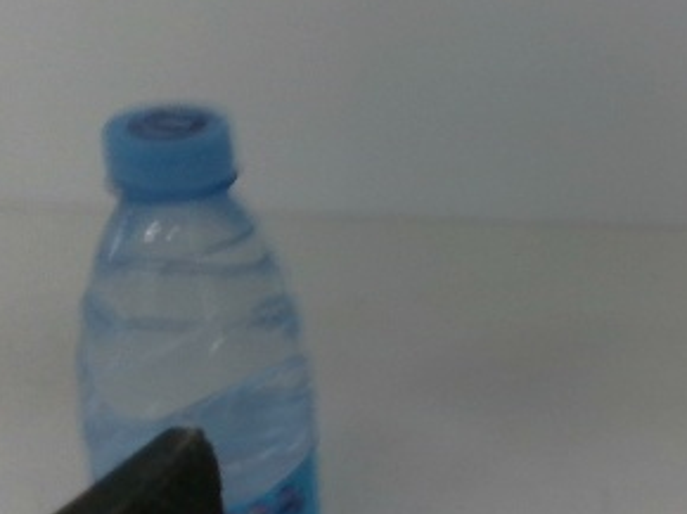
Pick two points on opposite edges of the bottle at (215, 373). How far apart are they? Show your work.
Real size ≈ 5.9 cm
Edge pixels: (81, 385), (305, 366)
Apparent size = √((305 − 81)² + (385 − 366)²) = 225 px
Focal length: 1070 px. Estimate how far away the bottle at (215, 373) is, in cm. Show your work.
Depth = focal length × real size / apparent size = 1070 × 5.9 / 225 = 28.1 cm
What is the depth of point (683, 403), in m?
0.45
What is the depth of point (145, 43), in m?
0.55
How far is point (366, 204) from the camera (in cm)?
59.2
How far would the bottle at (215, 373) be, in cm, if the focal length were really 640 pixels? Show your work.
Depth = focal length × real size / apparent size = 640 × 5.9 / 225 = 16.8 cm
